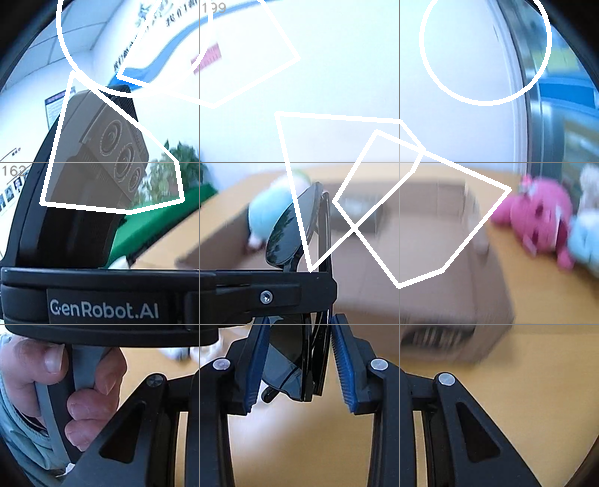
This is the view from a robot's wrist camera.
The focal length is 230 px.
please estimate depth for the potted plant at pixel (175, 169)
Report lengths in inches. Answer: About 43.3 in from the camera.
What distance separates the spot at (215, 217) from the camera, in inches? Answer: Its depth is about 27.8 in.
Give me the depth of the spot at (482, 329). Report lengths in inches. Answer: It's roughly 5.9 in from the lens.
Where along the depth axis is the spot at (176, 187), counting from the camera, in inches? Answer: 47.5 in from the camera.
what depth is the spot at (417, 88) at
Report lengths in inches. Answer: 23.5 in or so.
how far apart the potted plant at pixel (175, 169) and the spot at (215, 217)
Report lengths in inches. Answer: Estimated: 27.3 in.
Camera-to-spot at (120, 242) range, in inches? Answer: Its depth is about 34.8 in.
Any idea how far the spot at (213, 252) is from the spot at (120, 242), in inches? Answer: About 34.3 in, straight-line.
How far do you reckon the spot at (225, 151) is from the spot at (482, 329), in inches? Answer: Roughly 51.8 in.
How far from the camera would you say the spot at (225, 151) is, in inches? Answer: That's 44.6 in.
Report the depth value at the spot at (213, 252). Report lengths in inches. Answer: 15.8 in, roughly.
